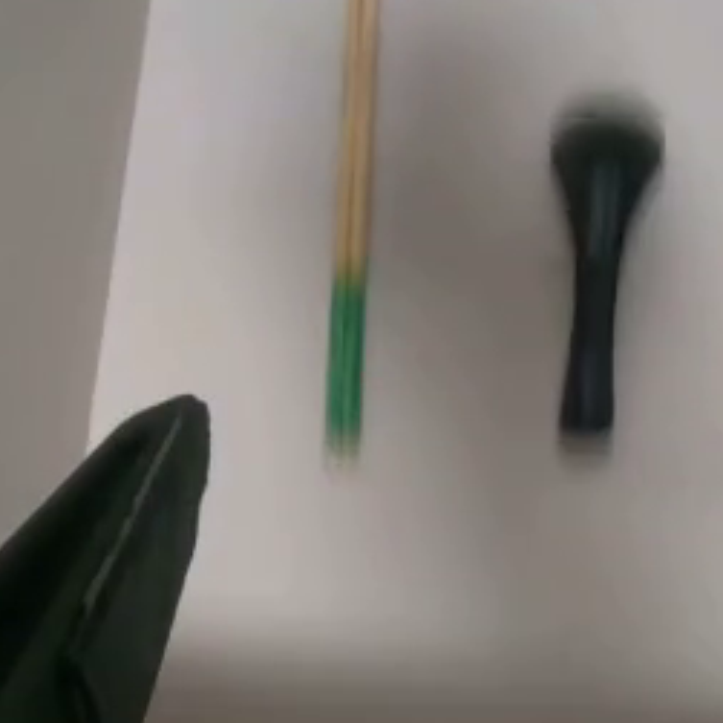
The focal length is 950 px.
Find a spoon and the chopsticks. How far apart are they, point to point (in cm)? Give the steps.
Spoon: pixel (594, 266), depth ≈ 38.9 cm
Chopsticks: pixel (349, 208), depth ≈ 40.5 cm
Gap across the image ≈ 10.7 cm
Depth gap = 40.5 - 38.9 = 1.6 cm
Total distance = √(gap across the image² + depth gap²) = √(10.7² + 1.6²) = 10.8 cm
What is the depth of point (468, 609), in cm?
38.6
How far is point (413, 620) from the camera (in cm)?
38.6
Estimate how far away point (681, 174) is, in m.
0.408
